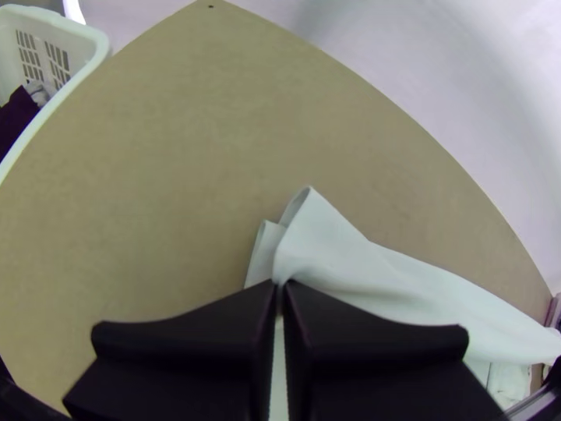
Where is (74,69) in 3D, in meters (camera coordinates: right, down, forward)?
(-0.274, -0.190, 0.242)

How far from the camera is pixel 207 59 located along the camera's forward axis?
0.735 feet

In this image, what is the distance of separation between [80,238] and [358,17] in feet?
1.269

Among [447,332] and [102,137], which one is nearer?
[447,332]

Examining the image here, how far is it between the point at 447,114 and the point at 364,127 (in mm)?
198

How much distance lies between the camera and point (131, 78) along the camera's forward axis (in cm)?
19.2

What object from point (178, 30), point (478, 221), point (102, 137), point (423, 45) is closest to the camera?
point (102, 137)

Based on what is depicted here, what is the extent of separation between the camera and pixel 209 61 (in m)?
0.224

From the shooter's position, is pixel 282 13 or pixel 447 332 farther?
pixel 282 13

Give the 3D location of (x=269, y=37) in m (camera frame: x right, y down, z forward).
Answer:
(-0.012, -0.197, 0.261)

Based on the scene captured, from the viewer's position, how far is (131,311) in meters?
0.147

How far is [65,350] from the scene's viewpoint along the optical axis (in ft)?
0.392

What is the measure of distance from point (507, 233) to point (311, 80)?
0.405 meters

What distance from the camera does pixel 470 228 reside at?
0.953 feet

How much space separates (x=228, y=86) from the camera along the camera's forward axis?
22.2 centimetres

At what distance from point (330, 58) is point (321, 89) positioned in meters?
0.064

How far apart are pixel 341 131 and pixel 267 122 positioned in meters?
0.076

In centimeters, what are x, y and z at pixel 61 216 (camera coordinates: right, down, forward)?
(-15.6, 0.3, 14.5)

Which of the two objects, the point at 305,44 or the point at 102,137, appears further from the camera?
the point at 305,44

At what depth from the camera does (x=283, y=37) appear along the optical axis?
0.884ft

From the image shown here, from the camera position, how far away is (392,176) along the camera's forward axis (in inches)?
10.15

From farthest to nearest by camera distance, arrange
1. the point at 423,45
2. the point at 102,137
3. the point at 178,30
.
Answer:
the point at 423,45 > the point at 178,30 > the point at 102,137

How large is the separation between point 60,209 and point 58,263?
0.039m
